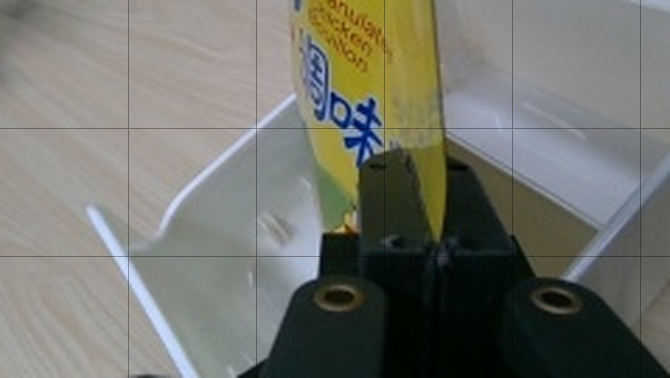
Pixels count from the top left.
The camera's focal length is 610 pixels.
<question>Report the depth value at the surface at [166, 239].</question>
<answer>Roughly 8.9 inches.</answer>
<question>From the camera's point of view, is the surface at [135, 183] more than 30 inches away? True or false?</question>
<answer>False.</answer>
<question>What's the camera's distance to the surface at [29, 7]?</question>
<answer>Roughly 19.7 inches.</answer>
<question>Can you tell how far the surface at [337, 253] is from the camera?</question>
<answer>Roughly 3.5 inches.</answer>
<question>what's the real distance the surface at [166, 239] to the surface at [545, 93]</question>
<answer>Roughly 6.5 inches.</answer>
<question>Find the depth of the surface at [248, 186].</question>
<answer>Roughly 9.6 inches.</answer>
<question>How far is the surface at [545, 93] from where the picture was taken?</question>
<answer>Roughly 10.2 inches.</answer>
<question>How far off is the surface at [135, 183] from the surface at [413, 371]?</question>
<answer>Roughly 10.6 inches.</answer>
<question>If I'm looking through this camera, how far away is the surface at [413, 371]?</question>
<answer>Roughly 3.1 inches.</answer>
